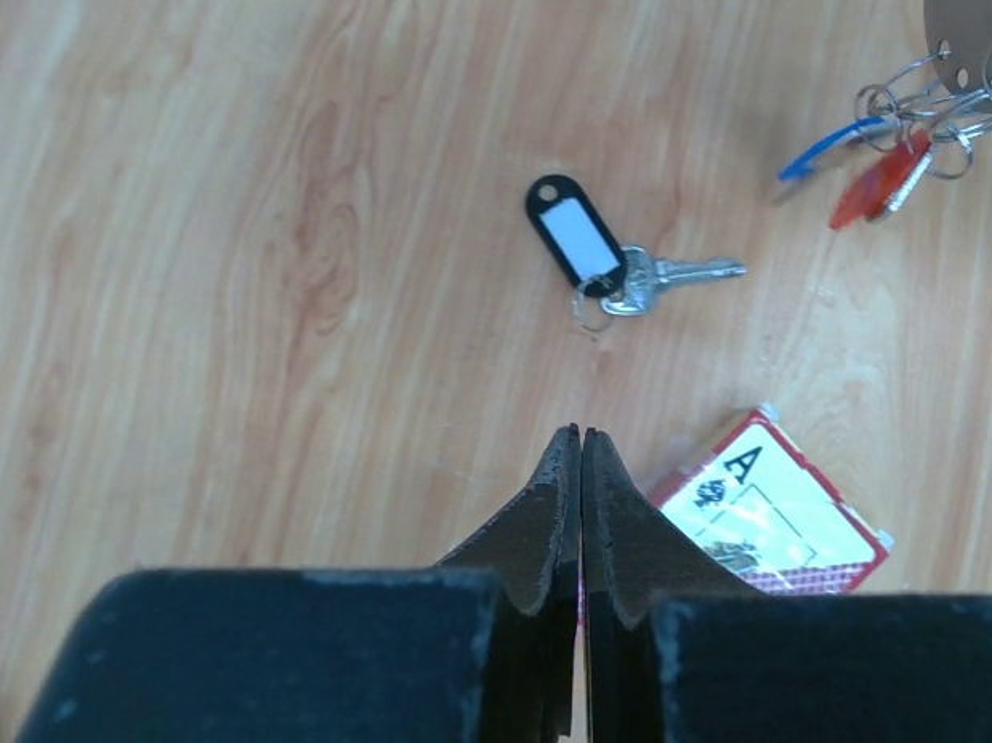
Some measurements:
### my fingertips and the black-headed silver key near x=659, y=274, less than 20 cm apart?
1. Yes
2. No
1

